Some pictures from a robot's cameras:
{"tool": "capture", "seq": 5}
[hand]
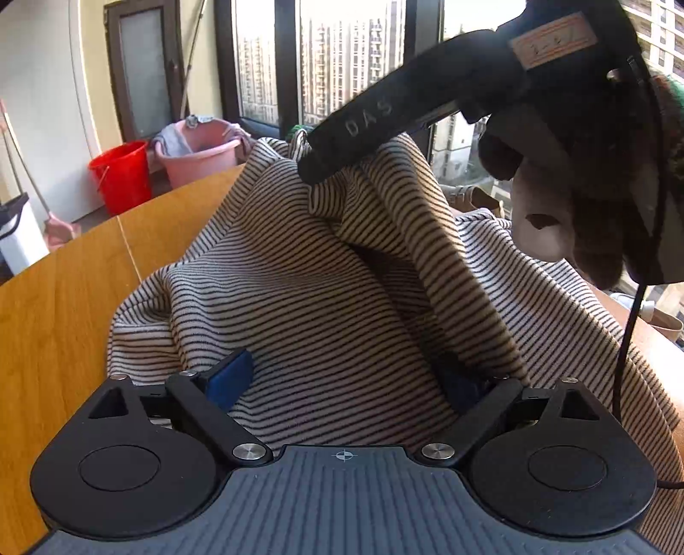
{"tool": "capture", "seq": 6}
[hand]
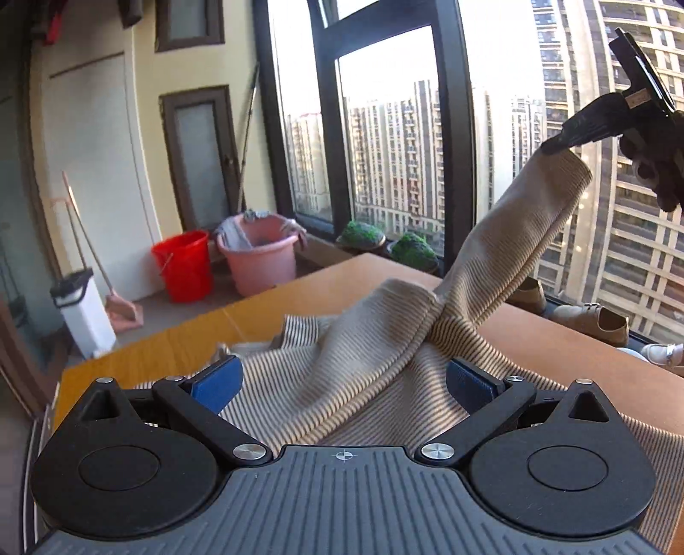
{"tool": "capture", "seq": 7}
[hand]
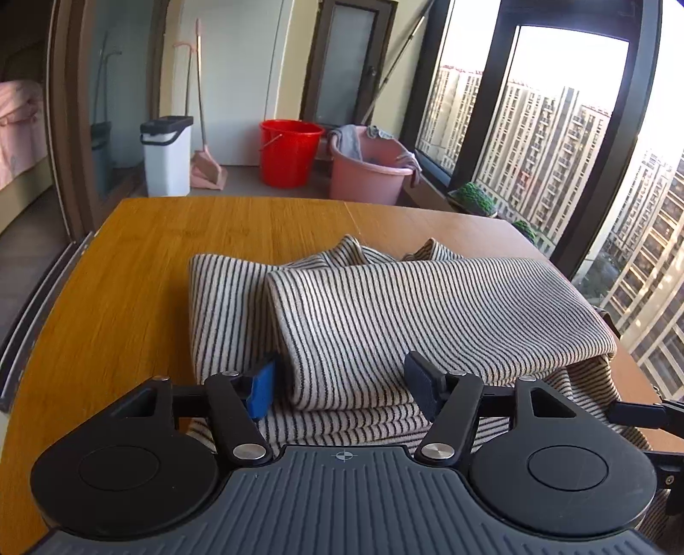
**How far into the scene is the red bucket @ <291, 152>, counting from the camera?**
146.7 centimetres

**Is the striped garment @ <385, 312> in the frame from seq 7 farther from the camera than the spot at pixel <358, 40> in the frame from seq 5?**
No

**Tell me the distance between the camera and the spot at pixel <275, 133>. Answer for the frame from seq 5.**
138.6 centimetres

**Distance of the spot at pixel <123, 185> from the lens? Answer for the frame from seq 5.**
119.6 centimetres

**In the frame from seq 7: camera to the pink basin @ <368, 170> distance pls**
132.0 centimetres

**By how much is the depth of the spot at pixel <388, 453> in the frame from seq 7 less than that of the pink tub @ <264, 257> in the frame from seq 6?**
137.0 centimetres

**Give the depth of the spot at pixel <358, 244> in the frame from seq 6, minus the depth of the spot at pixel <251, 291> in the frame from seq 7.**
114.7 centimetres

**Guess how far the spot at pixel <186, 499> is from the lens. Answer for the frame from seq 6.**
4.2 centimetres

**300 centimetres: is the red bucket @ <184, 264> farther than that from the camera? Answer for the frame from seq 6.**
No

